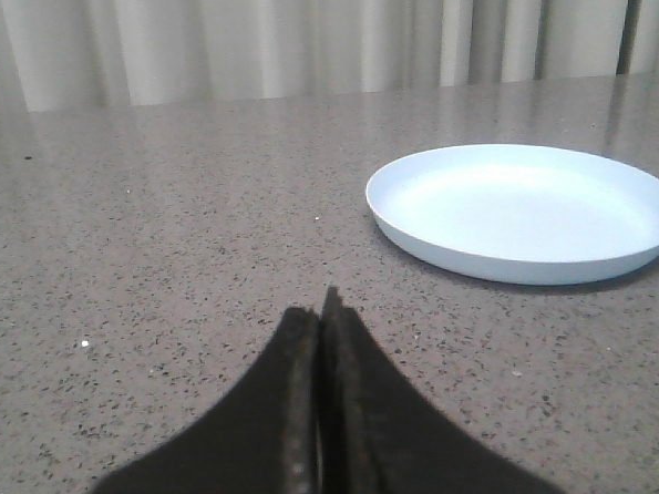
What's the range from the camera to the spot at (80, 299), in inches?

Looks like 11.2 inches.

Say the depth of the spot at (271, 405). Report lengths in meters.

Approximately 0.078 meters.

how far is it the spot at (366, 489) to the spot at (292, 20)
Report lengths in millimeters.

Roughly 695 millimeters in a straight line.

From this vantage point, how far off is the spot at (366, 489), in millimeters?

Around 68 millimeters.

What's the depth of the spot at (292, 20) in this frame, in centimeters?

Estimated at 68.4 centimeters.

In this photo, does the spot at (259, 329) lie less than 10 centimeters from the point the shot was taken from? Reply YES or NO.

NO

